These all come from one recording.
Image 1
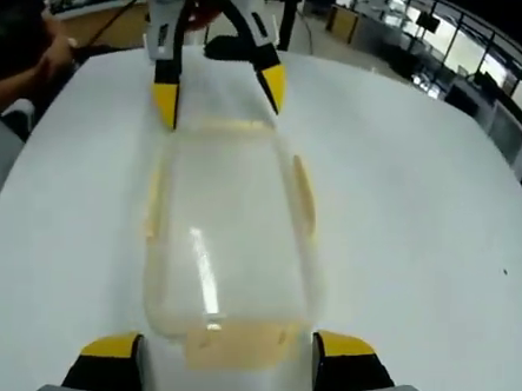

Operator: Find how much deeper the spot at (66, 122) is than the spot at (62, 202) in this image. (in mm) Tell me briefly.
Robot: Around 60 mm, I think.
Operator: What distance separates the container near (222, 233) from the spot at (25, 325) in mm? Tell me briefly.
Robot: Just about 156 mm.
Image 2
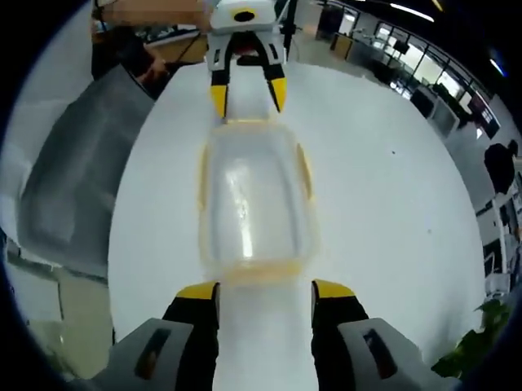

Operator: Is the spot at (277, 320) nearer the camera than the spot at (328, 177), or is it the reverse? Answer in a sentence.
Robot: That's the spot at (277, 320).
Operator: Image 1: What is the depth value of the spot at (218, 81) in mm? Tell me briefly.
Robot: About 307 mm from the camera.
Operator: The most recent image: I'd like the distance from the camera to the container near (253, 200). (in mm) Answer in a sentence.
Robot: The depth is 241 mm.
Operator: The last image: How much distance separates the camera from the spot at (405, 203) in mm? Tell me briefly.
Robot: Approximately 268 mm.
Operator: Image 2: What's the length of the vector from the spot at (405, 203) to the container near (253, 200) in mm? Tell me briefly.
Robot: Looks like 309 mm.
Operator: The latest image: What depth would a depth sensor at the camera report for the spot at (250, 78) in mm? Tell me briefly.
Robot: Somewhere near 410 mm.
